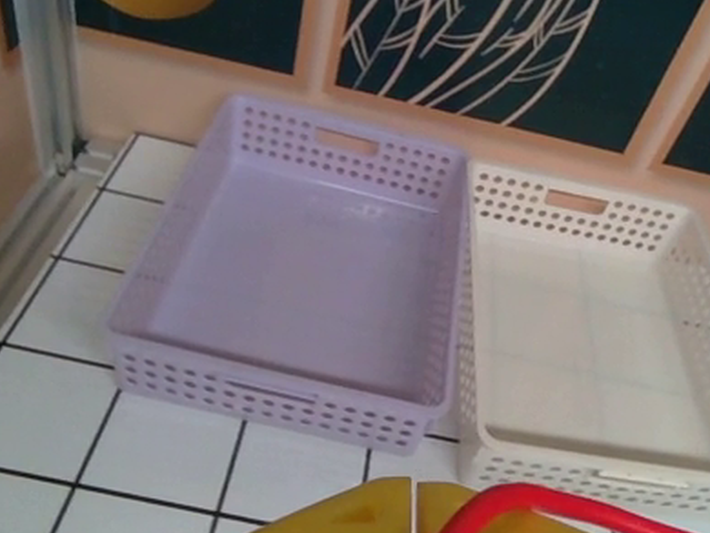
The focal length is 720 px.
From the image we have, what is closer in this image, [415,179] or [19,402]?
[19,402]

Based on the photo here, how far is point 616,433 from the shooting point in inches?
24.20

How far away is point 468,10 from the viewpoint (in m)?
0.65

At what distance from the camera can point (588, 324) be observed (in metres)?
0.70

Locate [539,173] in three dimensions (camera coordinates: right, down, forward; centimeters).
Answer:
(19.1, -9.6, 73.1)

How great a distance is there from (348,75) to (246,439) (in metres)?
0.37

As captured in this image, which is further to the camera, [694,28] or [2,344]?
[694,28]

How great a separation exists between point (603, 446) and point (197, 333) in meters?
0.36

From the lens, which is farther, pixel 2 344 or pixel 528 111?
pixel 528 111

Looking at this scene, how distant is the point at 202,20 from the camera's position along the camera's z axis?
69.4cm

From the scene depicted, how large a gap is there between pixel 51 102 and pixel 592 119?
548 mm

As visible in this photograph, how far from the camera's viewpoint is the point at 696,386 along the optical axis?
0.66m

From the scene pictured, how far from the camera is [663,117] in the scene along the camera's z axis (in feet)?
2.29

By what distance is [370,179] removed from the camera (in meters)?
0.77

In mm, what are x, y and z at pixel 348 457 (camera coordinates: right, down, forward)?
(-4, 148, 560)

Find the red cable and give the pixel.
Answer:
(539, 499)

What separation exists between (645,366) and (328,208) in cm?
35.2

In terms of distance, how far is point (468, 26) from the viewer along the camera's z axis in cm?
66.2
